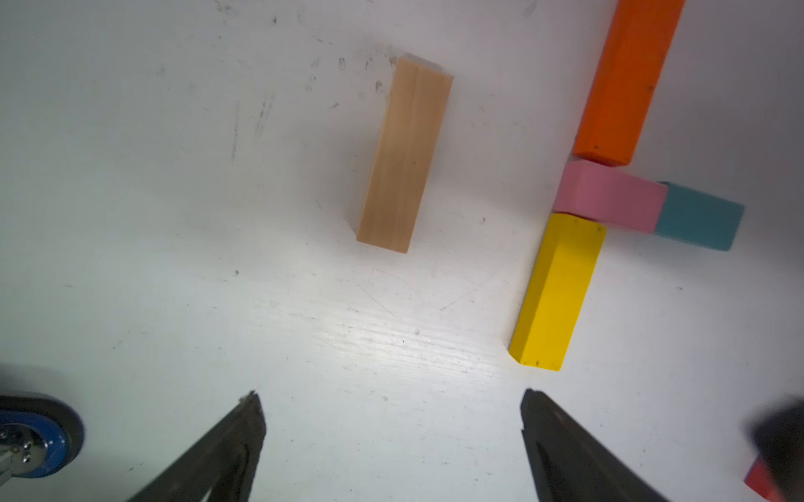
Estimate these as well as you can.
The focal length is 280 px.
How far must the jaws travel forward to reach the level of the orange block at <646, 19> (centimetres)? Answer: Looks like 11.8 centimetres.
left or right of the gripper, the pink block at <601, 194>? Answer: Right.
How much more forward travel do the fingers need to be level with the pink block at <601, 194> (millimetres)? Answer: It's 92 millimetres.
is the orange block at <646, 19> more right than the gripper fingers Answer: Yes.
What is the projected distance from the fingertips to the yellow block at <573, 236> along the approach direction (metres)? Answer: Around 0.083 metres to go.
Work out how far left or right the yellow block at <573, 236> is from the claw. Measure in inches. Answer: It comes to 3.9 inches to the right.
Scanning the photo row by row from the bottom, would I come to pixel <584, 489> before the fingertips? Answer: Yes.
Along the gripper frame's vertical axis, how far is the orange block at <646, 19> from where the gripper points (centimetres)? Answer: Shift 12.1 centimetres up.
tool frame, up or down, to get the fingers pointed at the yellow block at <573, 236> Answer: The gripper should go up.
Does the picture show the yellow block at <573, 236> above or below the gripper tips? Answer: The yellow block at <573, 236> appears above the gripper tips in the picture.
